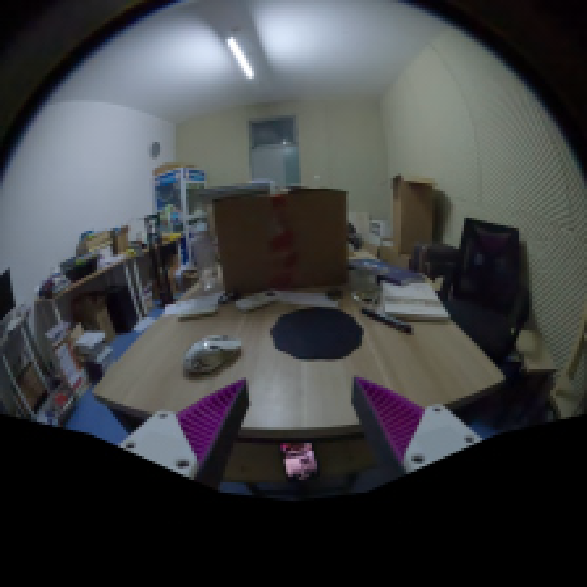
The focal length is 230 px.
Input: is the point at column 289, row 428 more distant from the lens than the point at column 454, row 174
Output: No
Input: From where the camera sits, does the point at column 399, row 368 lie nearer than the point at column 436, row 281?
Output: Yes
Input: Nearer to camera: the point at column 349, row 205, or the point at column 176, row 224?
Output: The point at column 176, row 224
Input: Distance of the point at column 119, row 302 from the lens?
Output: Around 1.80 metres
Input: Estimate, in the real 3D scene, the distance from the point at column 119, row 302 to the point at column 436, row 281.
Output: Around 2.98 metres
